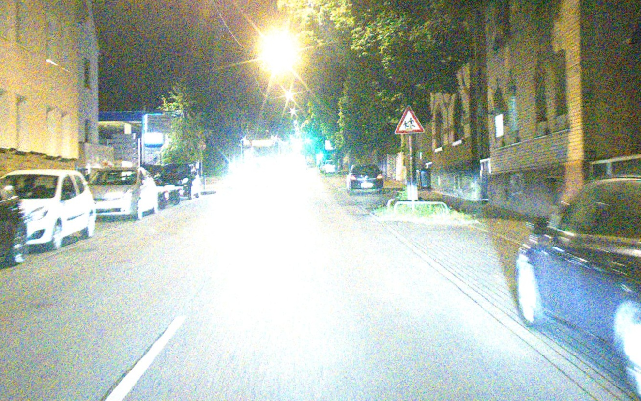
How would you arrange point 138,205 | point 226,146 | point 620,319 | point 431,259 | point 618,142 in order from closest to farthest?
point 620,319 < point 431,259 < point 618,142 < point 138,205 < point 226,146

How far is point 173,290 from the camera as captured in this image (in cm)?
988

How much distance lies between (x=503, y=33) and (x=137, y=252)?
46.0ft

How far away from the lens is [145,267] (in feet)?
40.3

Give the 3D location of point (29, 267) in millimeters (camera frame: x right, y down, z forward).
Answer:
(-4722, 1035, 12814)

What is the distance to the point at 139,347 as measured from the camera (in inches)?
270

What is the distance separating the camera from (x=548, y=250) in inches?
277

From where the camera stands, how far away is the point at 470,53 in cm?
2316

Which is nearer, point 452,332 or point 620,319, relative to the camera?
point 620,319

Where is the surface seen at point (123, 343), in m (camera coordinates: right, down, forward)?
(-1.77, 1.22, 7.09)

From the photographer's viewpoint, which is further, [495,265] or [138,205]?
[138,205]

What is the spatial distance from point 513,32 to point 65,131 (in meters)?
16.5

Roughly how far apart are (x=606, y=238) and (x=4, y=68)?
67.4 ft

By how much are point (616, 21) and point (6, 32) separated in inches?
665

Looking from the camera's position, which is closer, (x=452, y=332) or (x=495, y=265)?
(x=452, y=332)

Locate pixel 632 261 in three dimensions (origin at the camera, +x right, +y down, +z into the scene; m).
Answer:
(2.08, 0.39, 5.21)

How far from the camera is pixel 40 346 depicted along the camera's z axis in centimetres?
705

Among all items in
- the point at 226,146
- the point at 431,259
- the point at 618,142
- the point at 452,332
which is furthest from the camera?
the point at 226,146

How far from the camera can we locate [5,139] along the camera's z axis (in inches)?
905

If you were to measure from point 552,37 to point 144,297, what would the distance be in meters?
13.2

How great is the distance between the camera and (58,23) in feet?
90.1

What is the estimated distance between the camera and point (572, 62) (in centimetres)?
1750

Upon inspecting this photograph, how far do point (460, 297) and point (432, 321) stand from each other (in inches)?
60.2
